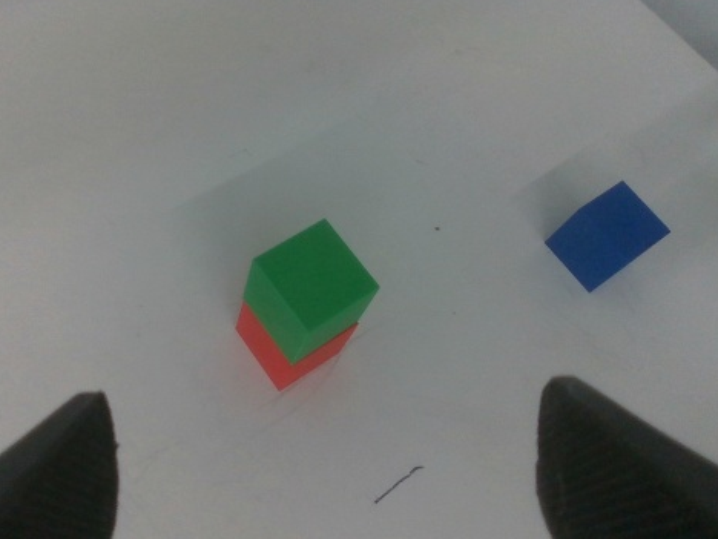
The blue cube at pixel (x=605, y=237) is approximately 72 mm in width.
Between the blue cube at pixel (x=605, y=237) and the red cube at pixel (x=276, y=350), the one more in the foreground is the red cube.
